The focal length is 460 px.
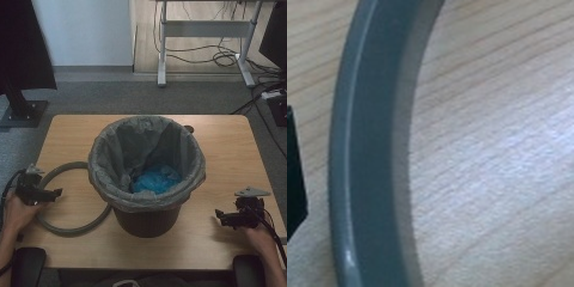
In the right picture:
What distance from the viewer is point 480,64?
0.409 ft

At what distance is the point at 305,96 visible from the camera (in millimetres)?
127

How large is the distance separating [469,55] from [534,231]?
1.99 inches

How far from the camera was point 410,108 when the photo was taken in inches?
4.72

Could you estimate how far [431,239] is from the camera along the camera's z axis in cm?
11.0

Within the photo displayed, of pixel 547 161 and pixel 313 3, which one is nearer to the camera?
pixel 547 161

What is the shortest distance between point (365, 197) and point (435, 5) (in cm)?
6.0

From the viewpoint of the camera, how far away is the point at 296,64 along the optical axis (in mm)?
131

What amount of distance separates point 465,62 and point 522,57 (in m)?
0.02

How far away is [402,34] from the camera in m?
0.11

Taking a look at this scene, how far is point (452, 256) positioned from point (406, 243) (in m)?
0.01

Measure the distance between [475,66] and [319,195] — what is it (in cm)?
5.2

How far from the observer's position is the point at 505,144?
0.12 m

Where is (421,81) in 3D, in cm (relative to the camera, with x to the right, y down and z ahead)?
(-0.2, -1.7, 12.5)

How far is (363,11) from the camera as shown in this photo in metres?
0.11

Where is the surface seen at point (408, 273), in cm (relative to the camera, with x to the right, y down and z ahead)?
(-0.4, 2.5, 9.1)

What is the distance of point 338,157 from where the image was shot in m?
0.09

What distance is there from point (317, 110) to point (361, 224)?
0.04 metres

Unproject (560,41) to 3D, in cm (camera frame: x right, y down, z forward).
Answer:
(3.6, -2.9, 12.4)
